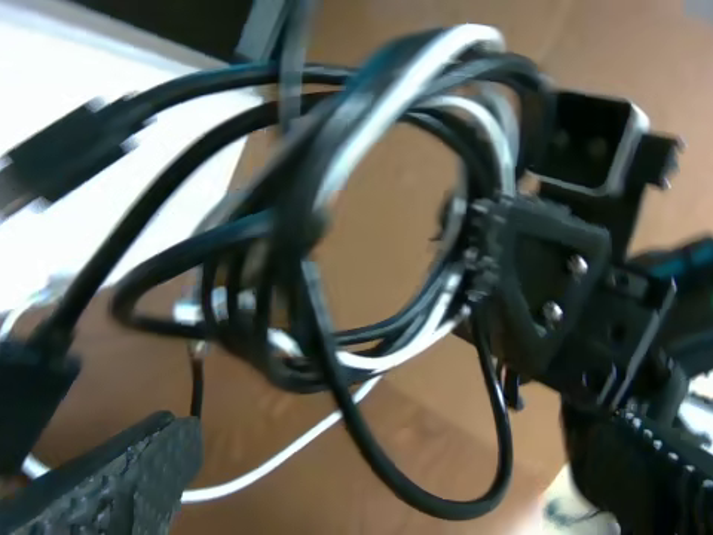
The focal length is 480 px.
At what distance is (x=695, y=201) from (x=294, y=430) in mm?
712

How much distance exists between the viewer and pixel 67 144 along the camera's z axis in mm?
83

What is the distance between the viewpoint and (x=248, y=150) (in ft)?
3.061

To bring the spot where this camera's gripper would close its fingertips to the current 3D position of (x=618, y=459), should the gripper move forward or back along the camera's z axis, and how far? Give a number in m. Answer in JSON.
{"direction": "back", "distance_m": 0.017}

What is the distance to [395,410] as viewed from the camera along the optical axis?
2.857 ft

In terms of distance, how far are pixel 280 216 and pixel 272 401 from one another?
690mm

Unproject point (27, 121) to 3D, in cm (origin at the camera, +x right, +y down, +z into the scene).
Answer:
(-34.4, -15.4, 53.5)

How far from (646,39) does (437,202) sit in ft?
1.334

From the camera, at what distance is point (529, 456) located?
0.903 metres

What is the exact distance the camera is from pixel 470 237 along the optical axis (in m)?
0.148

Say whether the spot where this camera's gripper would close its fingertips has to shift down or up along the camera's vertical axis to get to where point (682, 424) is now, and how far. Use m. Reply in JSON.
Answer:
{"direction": "down", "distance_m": 0.060}

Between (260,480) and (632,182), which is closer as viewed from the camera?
(632,182)

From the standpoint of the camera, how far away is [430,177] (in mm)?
837

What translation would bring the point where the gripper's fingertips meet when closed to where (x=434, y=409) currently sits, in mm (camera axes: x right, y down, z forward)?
(145, 241, 830)

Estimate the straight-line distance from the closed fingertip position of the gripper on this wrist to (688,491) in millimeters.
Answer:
50

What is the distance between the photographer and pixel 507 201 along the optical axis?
0.474 feet

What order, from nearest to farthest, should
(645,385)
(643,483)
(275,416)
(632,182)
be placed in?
(643,483) → (632,182) → (645,385) → (275,416)

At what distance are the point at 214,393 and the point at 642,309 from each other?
621 mm

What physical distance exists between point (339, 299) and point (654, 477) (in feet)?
2.879

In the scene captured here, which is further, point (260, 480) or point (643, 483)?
point (260, 480)

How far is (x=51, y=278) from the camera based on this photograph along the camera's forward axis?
2.245 feet

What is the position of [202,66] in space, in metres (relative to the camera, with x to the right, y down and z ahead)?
(-0.229, -0.302, 0.742)

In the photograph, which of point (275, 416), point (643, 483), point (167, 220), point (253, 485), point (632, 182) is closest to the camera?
point (643, 483)

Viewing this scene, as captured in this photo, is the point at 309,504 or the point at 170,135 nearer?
the point at 309,504

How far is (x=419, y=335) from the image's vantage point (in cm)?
14.5

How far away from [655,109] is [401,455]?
67.3 centimetres

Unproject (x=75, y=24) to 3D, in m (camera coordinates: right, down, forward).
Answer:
(-0.298, -0.258, 0.536)
